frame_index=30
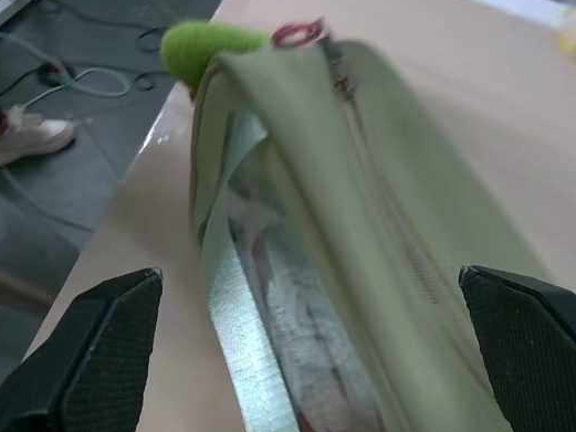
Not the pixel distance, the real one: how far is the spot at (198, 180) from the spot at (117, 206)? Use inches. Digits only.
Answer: 4.2
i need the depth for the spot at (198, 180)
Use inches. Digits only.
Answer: 8.6
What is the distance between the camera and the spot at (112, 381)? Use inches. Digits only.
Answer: 2.7
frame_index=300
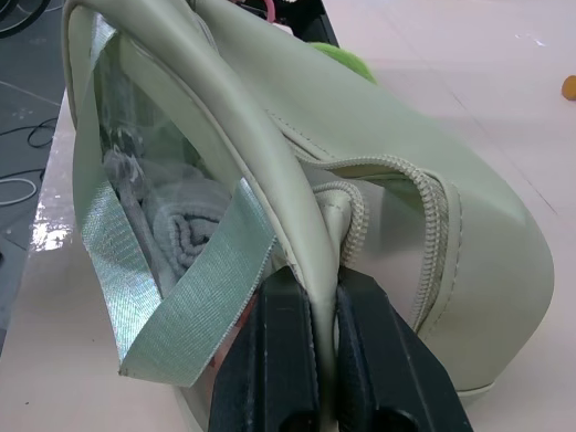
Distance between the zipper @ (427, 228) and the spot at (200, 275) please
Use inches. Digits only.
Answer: 2.1
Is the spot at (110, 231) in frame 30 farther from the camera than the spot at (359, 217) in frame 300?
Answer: Yes.
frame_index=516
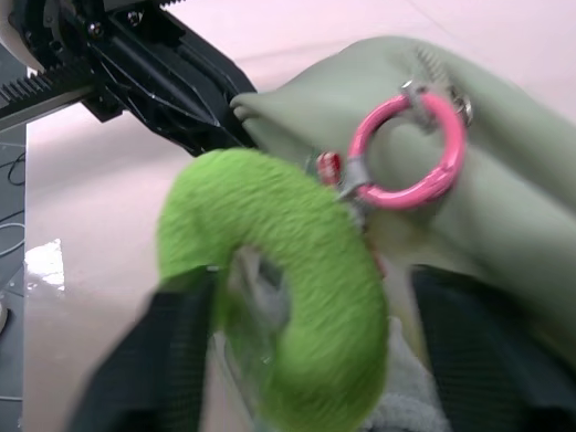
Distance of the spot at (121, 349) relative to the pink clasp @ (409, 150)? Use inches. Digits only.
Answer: 2.6
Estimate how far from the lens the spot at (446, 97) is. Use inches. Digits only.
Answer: 4.0
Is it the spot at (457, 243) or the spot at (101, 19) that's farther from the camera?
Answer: spot at (101, 19)
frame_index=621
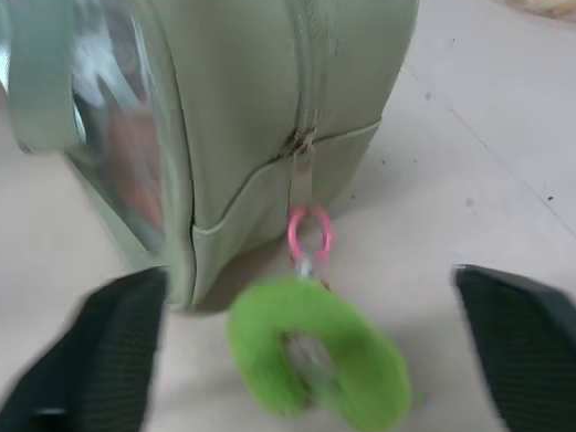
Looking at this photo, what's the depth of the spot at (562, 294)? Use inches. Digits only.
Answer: 3.0
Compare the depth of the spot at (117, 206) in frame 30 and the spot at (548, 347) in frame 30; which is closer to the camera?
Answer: spot at (548, 347) in frame 30
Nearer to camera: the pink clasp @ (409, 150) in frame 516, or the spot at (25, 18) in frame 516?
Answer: pink clasp @ (409, 150) in frame 516
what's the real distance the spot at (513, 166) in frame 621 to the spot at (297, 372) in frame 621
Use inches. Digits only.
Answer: 7.9
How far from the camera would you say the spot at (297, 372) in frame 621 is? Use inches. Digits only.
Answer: 6.0
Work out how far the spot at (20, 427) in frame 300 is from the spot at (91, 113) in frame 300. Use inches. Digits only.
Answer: 6.1
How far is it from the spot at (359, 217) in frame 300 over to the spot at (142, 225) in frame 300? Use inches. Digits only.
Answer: 4.7
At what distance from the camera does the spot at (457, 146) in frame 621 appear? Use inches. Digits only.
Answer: 10.9
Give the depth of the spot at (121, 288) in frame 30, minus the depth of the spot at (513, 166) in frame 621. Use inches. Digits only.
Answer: -7.7
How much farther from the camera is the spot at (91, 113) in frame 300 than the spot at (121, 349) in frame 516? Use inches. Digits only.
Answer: 4.4
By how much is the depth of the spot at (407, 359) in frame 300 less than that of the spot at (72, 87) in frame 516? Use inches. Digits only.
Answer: 3.2
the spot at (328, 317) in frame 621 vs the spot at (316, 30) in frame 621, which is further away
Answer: spot at (328, 317) in frame 621
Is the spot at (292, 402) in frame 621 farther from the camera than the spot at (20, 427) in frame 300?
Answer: No.
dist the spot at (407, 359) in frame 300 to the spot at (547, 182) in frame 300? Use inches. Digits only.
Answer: 13.9
